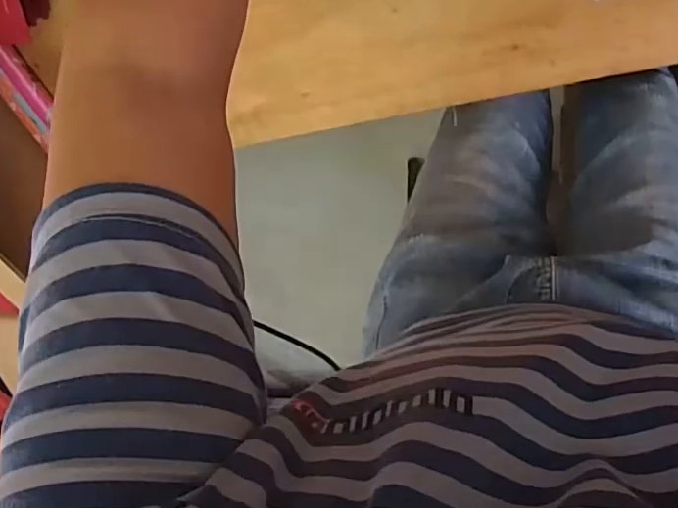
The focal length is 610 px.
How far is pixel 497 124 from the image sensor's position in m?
0.646

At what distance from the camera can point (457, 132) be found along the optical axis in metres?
0.649

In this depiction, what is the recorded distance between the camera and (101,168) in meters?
0.228

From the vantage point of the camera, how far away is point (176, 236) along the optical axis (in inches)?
8.38

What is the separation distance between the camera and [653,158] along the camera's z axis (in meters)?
0.555

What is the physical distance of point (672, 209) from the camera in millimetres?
528

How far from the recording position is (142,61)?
252 mm

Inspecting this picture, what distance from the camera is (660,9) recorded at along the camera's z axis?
477 millimetres

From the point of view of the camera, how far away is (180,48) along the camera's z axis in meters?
0.265
